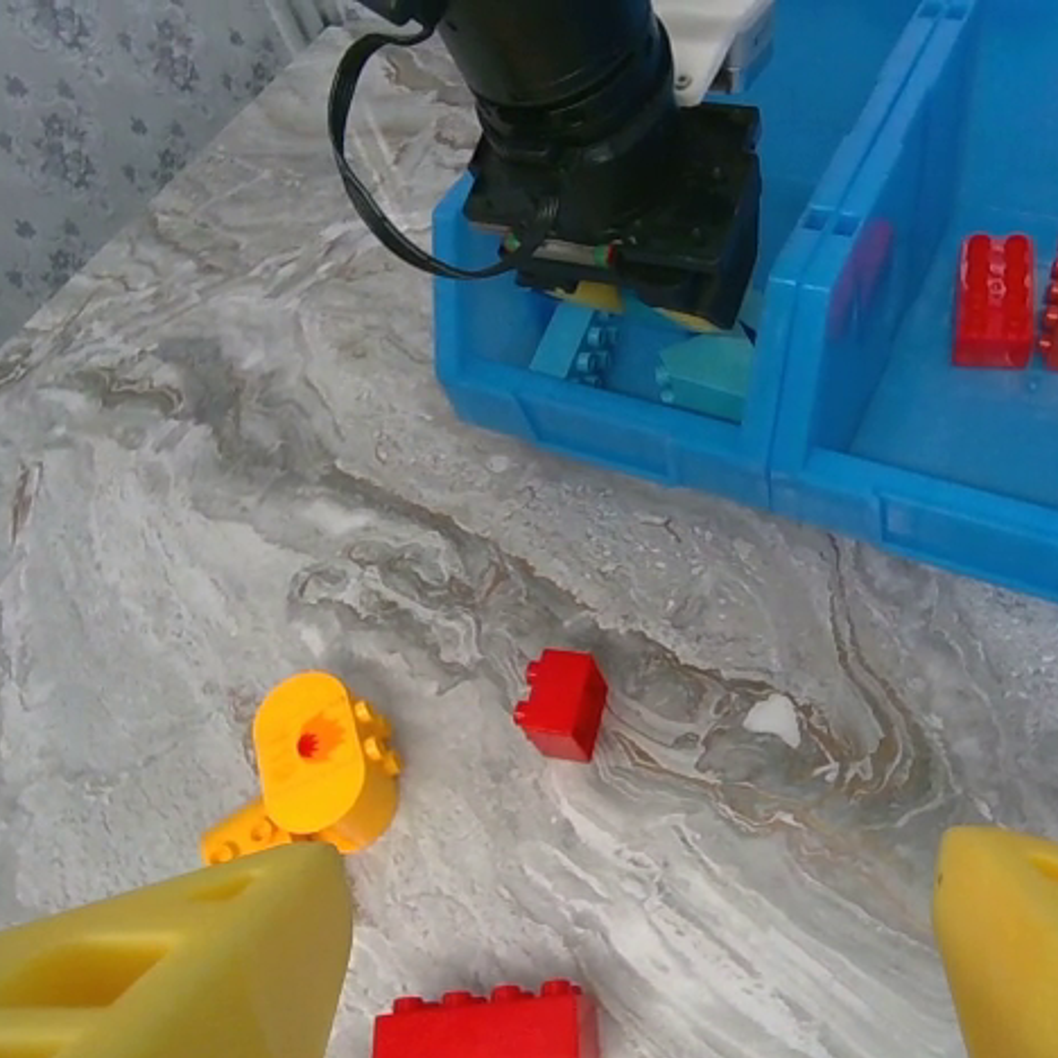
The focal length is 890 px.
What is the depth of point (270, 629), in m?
0.391
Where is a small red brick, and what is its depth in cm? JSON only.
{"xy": [561, 701], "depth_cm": 31.3}
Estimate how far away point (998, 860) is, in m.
0.081
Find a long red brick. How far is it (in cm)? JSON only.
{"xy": [480, 1036], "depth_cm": 26.0}
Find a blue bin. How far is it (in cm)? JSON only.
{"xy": [649, 430], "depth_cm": 34.3}
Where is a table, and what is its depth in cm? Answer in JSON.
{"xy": [177, 453], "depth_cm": 46.1}
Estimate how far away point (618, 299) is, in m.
0.375
